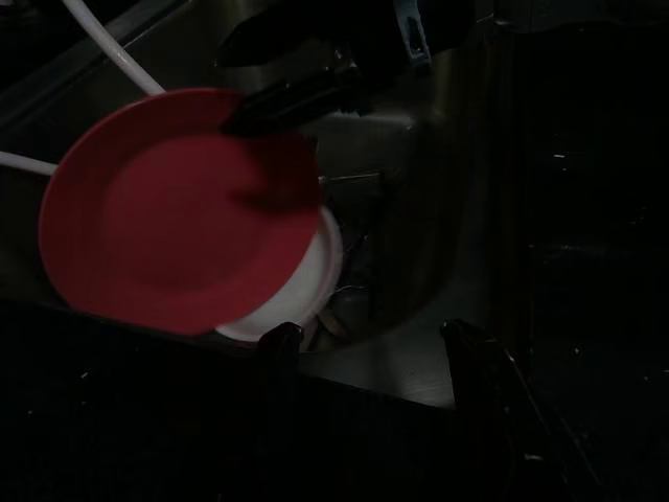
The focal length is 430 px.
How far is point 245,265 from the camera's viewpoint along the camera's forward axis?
1.123 ft

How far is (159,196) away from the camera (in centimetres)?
30.4

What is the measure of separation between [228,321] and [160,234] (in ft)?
0.27

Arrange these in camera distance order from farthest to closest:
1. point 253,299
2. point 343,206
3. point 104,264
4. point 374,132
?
point 374,132
point 343,206
point 253,299
point 104,264

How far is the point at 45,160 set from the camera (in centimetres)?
34.6

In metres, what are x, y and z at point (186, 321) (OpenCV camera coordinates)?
(-0.118, 0.056, 0.320)

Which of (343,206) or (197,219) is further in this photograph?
(343,206)

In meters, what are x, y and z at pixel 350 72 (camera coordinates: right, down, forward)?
(0.005, -0.083, 0.198)

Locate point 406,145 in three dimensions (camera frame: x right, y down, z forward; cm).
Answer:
(7.5, -11.9, 48.5)

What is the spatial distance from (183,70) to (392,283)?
0.33 m

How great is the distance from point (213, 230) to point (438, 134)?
0.896 ft

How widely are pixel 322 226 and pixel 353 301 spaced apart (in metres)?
0.07

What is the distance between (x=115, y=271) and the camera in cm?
29.7

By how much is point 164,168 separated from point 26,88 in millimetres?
157

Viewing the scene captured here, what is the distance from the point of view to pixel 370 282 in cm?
37.3

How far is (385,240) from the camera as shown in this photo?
1.327 ft

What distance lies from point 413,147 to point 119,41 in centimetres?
31.9

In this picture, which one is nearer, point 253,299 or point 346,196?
point 253,299

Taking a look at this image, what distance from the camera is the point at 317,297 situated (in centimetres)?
34.0

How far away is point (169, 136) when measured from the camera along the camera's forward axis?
0.29 m

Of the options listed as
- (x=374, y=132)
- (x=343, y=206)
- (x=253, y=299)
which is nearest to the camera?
(x=253, y=299)

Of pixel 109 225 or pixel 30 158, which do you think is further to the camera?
pixel 30 158

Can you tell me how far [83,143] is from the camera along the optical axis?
25.4 cm
